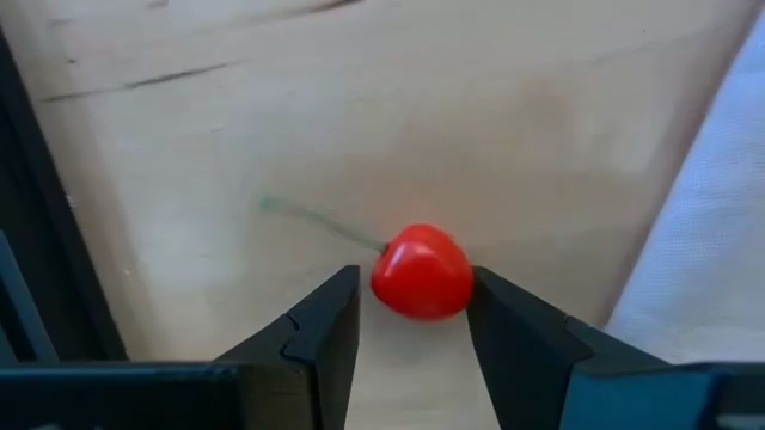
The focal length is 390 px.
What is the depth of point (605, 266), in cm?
10.7
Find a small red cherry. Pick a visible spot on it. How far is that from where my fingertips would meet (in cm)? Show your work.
Where the fingertips would meet: at (421, 288), depth ≈ 11.0 cm
Small red cherry: at (423, 270), depth ≈ 9.7 cm
Forward = object depth − fingertip depth = 9.7 − 11.0 = -1.3 cm
Right of the fingertips ≈ -0.1 cm
Down from the fingertips ≈ -0.6 cm
Distance = √(forward² + right² + down²) = √((-1.3)² + (-0.1)² + (-0.6)²) = 1.4 cm
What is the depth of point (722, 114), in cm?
9.3
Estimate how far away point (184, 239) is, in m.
0.115
